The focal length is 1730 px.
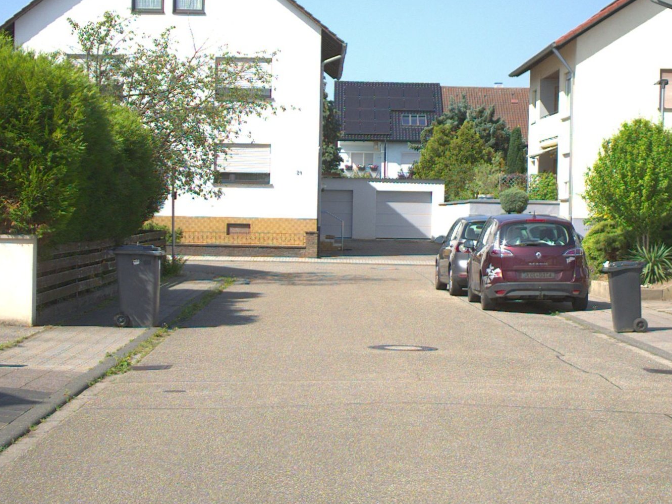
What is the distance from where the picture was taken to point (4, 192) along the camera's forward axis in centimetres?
2188

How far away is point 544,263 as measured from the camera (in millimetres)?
28457

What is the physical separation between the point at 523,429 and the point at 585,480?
7.56ft

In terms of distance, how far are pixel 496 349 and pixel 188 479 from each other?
34.8 feet

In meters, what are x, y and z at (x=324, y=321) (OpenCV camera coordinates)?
(-0.17, 0.98, 24.87)

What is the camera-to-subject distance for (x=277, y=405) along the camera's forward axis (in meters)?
13.6

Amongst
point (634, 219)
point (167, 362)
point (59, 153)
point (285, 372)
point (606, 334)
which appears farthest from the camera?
point (634, 219)

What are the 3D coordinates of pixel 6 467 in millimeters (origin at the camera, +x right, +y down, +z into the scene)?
(-2007, 1309, 10558)

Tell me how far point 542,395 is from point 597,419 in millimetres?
1561

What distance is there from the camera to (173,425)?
1249 centimetres

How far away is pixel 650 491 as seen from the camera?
9.82 meters

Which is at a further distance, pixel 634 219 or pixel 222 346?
pixel 634 219

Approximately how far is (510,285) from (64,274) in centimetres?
809

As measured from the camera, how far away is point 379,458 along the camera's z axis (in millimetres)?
10791

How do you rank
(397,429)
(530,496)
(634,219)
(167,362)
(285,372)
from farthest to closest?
(634,219)
(167,362)
(285,372)
(397,429)
(530,496)

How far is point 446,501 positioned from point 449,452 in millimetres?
1902

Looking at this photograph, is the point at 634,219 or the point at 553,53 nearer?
the point at 634,219

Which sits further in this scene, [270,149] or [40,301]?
[270,149]

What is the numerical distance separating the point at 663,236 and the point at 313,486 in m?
25.0

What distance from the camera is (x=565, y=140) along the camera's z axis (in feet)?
207

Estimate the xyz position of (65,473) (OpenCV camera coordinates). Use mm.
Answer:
(-1600, 1301, 10225)

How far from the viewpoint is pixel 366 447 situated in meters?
11.4

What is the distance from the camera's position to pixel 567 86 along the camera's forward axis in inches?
2598
